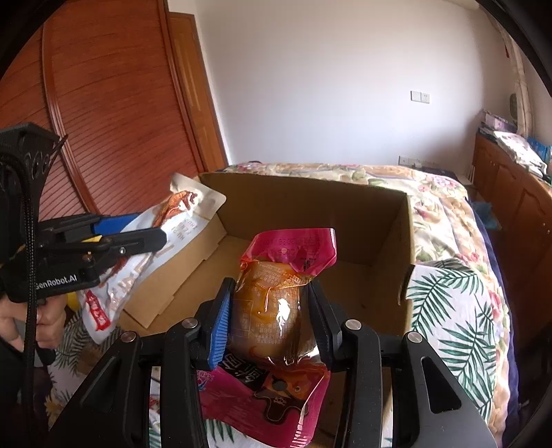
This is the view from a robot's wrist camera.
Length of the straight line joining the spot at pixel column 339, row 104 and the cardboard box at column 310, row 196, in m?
roughly 1.67 metres
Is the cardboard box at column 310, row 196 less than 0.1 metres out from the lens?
no
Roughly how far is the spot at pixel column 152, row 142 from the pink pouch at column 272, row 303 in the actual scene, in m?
roughly 1.06 metres
